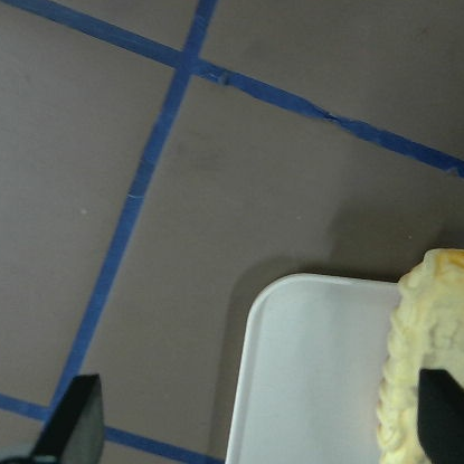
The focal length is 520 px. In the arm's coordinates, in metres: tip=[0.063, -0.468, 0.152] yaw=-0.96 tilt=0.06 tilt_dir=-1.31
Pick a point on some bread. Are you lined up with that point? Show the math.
Bread: at (455, 318)
Going straight down, the gripper lands at: (222, 255)
Error right in the image ≈ 0.122 m
Error up in the image ≈ -0.027 m
Image right, in the arm's axes = (cos(yaw), sin(yaw)) = (cos(-0.96), sin(-0.96)) = (0.574, -0.819)
Image up, in the arm's axes = (-sin(yaw), cos(yaw)) = (0.819, 0.574)
Move = error right × image right + error up × image up = 0.122 × (0.574, -0.819) + (-0.027) × (0.819, 0.574) = (0.048, -0.115) m
New position = tip + move = (0.063, -0.468) + (0.048, -0.115) = (0.111, -0.583) m
Distance to move = √(0.048² + (-0.115)²) = 0.125 m
Lined up (within 0.02 m)? 0.125 ≥ 0.02, so no
